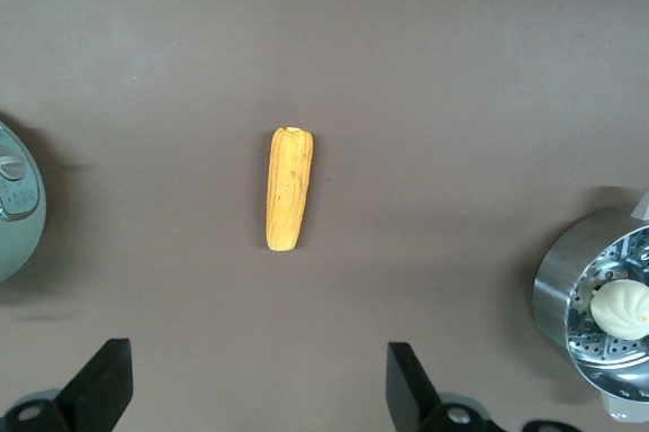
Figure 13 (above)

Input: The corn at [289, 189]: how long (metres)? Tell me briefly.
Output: Probably 0.157 meters.
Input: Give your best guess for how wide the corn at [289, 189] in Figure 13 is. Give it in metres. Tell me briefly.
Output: I'd estimate 0.050 meters.
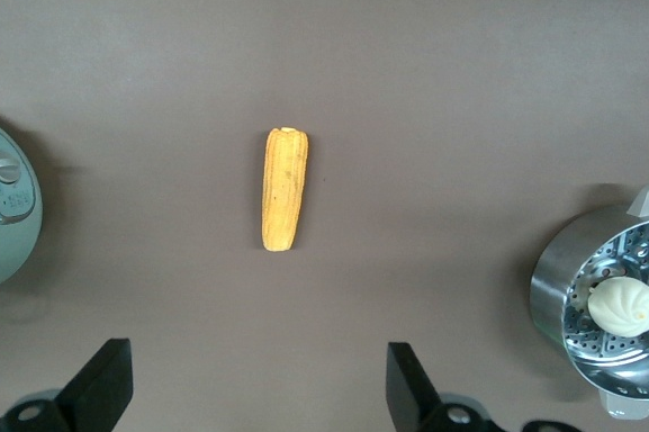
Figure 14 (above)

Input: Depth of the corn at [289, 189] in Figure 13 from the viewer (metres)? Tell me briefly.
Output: 0.531 meters, roughly.
